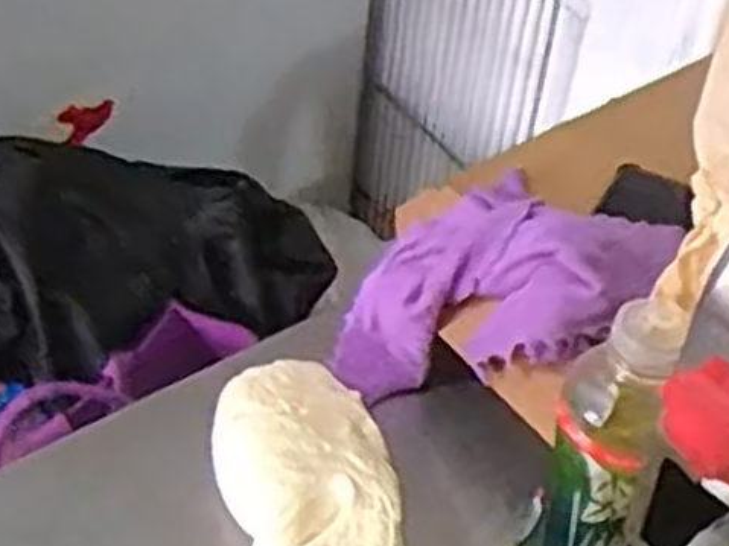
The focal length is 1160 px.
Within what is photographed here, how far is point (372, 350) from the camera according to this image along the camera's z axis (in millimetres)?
827

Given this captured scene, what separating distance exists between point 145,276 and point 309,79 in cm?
45.3

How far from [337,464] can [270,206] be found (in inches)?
18.01

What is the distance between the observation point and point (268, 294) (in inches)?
42.85

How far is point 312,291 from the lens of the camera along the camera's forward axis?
1104 millimetres

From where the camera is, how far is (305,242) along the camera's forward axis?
109.3 centimetres

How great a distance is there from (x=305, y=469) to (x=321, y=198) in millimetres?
933

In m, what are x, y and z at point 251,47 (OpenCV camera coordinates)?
(-0.150, -0.301, 1.556)

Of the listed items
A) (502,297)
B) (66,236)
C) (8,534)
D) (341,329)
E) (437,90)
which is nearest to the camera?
(8,534)

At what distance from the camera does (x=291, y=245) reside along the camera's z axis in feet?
3.571

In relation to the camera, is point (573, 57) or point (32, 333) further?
point (573, 57)

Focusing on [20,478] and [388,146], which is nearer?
[20,478]

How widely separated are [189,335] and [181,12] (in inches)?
22.68

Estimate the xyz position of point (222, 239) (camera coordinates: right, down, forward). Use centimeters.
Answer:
(-13.1, -3.1, 107.3)

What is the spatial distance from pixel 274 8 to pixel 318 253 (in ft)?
1.679

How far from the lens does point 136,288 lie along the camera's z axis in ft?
3.490

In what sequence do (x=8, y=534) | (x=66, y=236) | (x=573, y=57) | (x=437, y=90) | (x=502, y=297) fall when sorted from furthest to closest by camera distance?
1. (x=437, y=90)
2. (x=573, y=57)
3. (x=66, y=236)
4. (x=502, y=297)
5. (x=8, y=534)

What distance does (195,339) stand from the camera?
1008 mm

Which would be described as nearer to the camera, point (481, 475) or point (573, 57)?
point (481, 475)

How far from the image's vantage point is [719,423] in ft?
1.272

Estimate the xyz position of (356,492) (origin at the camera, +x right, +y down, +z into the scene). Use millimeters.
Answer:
(-4, 128, 675)

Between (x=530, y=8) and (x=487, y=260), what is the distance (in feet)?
1.874

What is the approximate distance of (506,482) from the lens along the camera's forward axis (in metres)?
0.728
